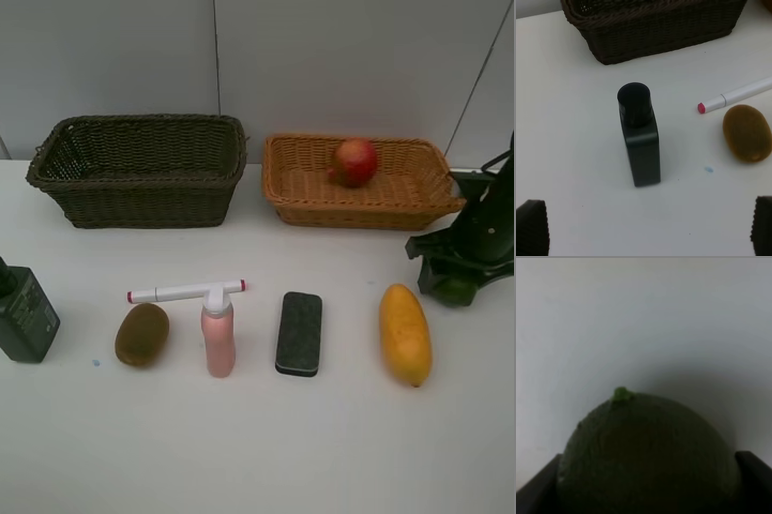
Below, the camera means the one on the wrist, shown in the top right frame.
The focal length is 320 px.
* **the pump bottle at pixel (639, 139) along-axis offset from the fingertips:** 7.4 in
